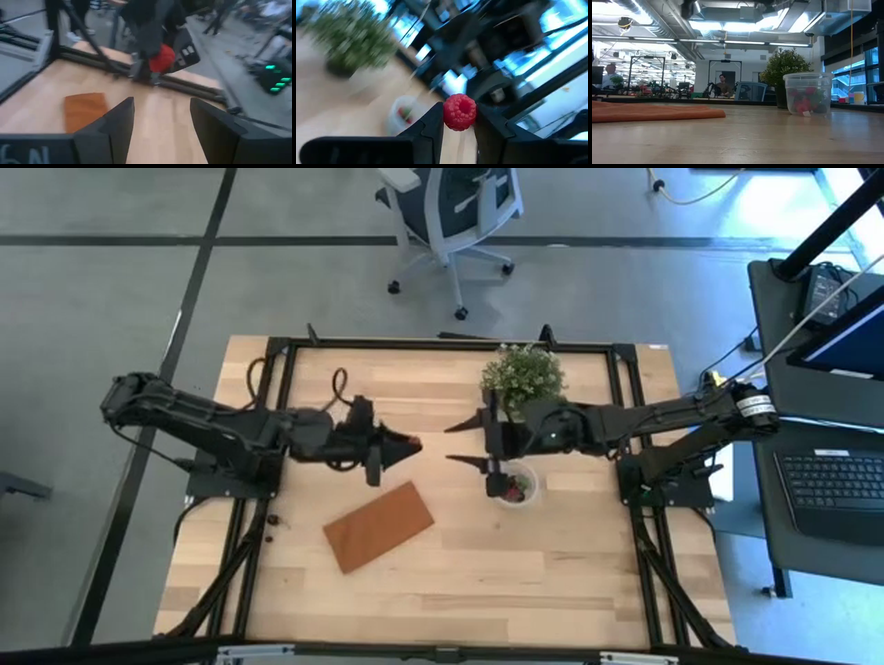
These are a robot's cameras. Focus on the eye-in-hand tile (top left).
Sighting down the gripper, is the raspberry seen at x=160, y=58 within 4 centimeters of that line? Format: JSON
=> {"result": true}
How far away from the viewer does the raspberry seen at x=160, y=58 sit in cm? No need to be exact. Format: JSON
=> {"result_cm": 15}
